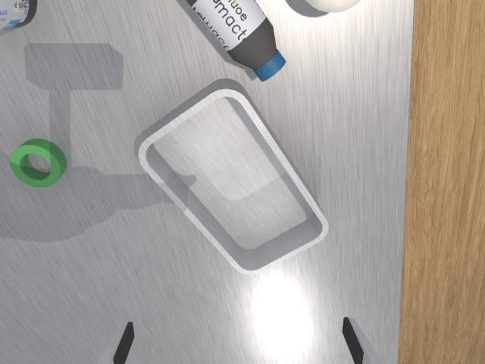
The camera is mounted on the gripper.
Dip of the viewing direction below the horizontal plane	62 degrees
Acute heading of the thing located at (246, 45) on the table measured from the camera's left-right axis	51 degrees
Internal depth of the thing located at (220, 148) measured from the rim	41 millimeters
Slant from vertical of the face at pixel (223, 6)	87 degrees
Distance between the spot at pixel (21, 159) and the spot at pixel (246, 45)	270 millimeters
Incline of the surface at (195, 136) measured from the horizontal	0 degrees
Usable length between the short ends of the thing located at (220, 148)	199 millimeters
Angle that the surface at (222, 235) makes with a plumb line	0 degrees
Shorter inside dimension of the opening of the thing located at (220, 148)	111 millimeters
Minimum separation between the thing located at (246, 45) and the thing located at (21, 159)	211 millimeters
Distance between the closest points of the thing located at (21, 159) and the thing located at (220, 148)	96 millimeters
